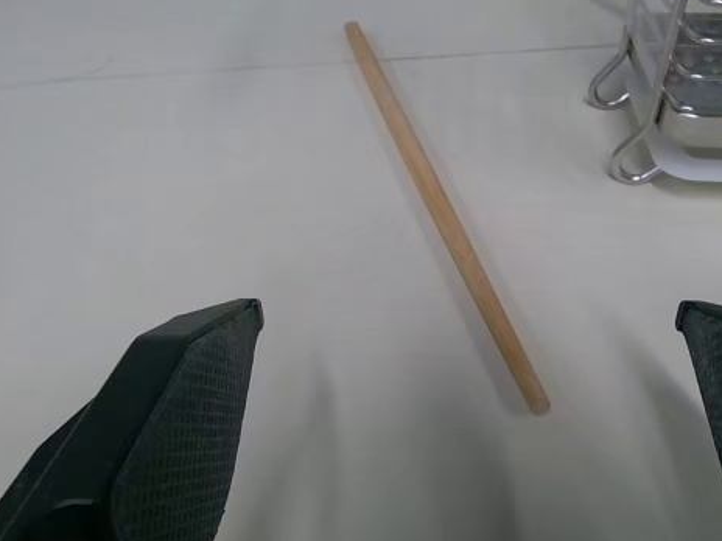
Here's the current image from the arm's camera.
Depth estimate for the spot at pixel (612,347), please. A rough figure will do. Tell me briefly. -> The spot at pixel (612,347) sits about 14 centimeters away.
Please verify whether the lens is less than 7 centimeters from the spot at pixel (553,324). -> No.
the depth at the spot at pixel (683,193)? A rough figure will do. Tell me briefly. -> 19 centimeters from the camera.
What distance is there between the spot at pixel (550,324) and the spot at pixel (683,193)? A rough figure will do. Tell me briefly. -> Best guess: 8 centimeters.
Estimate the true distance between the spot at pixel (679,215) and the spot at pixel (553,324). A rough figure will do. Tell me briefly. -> Roughly 7 centimeters.
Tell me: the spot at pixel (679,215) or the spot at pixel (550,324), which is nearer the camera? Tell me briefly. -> The spot at pixel (550,324) sits closer.
